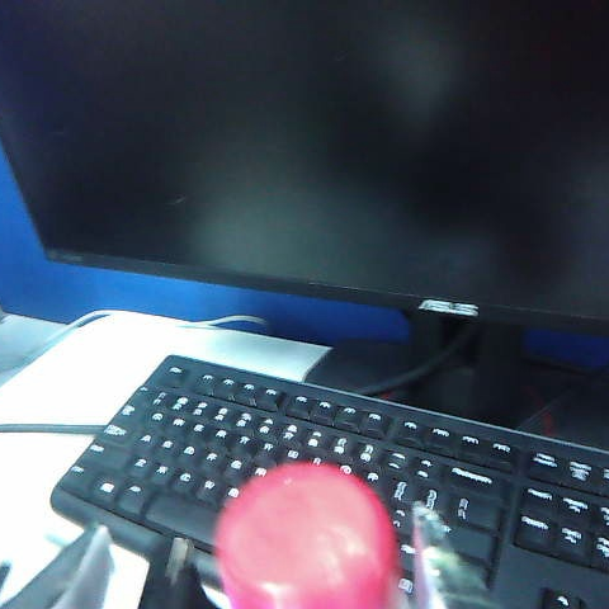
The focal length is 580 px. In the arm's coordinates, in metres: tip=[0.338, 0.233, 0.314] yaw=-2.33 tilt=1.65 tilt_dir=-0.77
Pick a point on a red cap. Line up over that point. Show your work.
Red cap: at (305, 536)
Where the gripper would land: (262, 537)
Error right in the image ~ 0.008 m
Error up in the image ~ 0.001 m
Image right, in the arm's axes = (cos(yaw), sin(yaw)) = (cos(-2.33), sin(-2.33)) = (-0.688, -0.725)
Image up, in the arm's axes = (-sin(yaw), cos(yaw)) = (0.725, -0.688)
Move = error right * image right + error up * image up = 0.008 * (-0.688, -0.725) + 0.001 * (0.725, -0.688) = (-0.005, -0.006) m
New position = tip + move = (0.338, 0.233) + (-0.005, -0.006) = (0.333, 0.227) m
Length of the move = sqrt((-0.005)**2 + (-0.006)**2) = 0.008 m
Lined up already (within 0.02 m)? 0.008 < 0.02, so yes
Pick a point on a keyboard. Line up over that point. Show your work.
Keyboard: at (562, 525)
Where the gripper would land: (262, 537)
Error right in the image ~ 0.124 m
Error up in the image ~ 0.167 m
Image right, in the arm's axes = (cos(yaw), sin(yaw)) = (cos(-2.33), sin(-2.33)) = (-0.688, -0.725)
Image up, in the arm's axes = (-sin(yaw), cos(yaw)) = (0.725, -0.688)
Move = error right * image right + error up * image up = 0.124 * (-0.688, -0.725) + 0.167 * (0.725, -0.688) = (0.036, -0.205) m
New position = tip + move = (0.338, 0.233) + (0.036, -0.205) = (0.374, 0.028) m
Length of the move = sqrt(0.036**2 + (-0.205)**2) = 0.208 m
Lined up already (within 0.02 m)? 0.208 >= 0.02, so no
